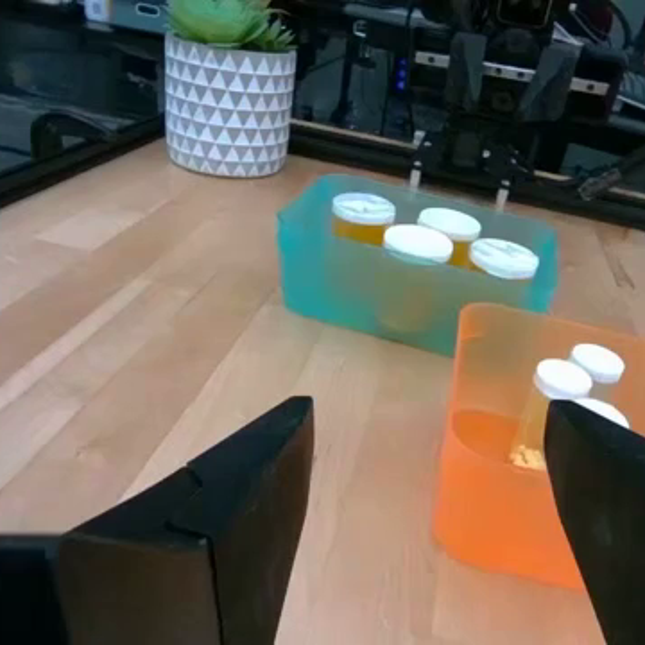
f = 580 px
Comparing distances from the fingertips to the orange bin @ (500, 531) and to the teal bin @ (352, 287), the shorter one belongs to the orange bin.
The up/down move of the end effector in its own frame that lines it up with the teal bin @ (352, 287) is 0.05 m down.
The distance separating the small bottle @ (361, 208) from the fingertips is 0.32 m.
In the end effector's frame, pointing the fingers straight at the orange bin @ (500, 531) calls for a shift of 0.04 m to the right and 0.10 m down.
